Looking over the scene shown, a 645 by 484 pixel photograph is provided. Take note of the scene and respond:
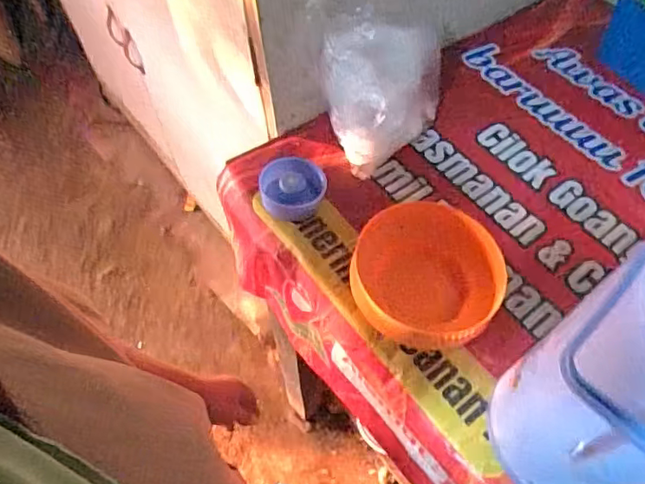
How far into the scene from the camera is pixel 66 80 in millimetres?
1954

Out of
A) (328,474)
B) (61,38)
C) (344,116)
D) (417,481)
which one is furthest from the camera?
(61,38)

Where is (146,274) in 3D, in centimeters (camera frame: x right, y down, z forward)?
(-51.1, 9.5, 159.2)

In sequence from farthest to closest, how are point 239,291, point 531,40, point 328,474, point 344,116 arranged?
point 239,291 → point 328,474 → point 531,40 → point 344,116

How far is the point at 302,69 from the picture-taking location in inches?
25.25

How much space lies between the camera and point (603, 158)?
71.3cm

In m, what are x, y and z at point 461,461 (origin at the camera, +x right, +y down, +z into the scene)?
(0.130, 0.205, 0.510)

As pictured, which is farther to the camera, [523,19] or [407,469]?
[523,19]

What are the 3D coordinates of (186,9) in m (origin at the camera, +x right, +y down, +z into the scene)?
(-0.187, -0.320, 0.753)

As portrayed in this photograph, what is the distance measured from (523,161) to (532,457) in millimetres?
383

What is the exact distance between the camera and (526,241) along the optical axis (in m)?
0.647

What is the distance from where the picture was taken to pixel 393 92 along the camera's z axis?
2.119ft

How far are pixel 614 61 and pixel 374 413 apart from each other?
0.635 m

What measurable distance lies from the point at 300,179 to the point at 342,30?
16.7cm

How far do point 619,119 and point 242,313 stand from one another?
3.276 ft

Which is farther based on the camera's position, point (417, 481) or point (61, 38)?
point (61, 38)

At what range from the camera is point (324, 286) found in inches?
23.23

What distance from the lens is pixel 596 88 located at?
79.6cm

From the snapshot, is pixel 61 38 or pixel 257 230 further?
pixel 61 38

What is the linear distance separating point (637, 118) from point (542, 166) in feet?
0.611

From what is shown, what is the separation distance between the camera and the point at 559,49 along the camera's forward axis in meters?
0.830

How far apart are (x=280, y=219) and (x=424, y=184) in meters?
0.188

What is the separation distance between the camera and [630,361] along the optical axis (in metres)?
0.316
